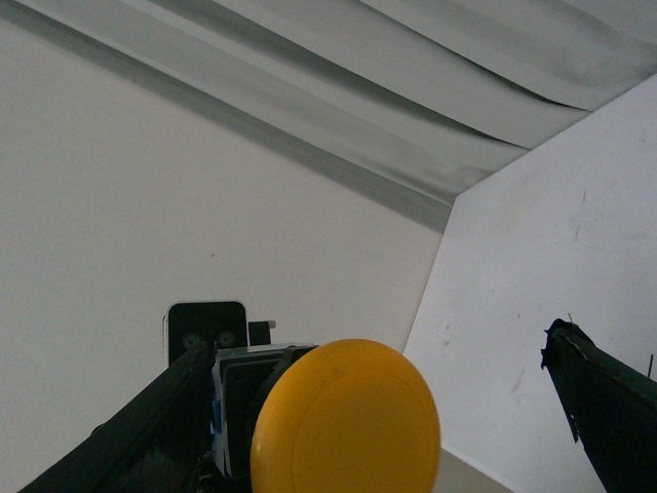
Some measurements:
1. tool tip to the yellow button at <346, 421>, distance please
Measured from the fingertips, the yellow button at <346, 421> is 32mm away.
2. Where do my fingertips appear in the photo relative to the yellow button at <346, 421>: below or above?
In the photo, the fingertips are above the yellow button at <346, 421>.
